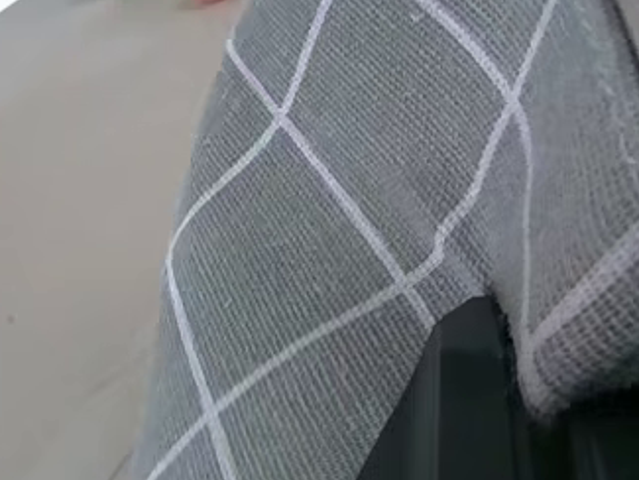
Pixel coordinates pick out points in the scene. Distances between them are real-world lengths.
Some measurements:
the spot at pixel 329,69 to the spot at pixel 268,99 dist:
1.7 cm.
estimated depth of the spot at pixel 622,152:
6.0 cm.
the spot at pixel 319,95 depth value:
12.9 cm.
depth offset the spot at pixel 268,99 relative to the spot at pixel 527,307:
7.3 cm.
the spot at pixel 604,126 range from camera:
6.3 cm.
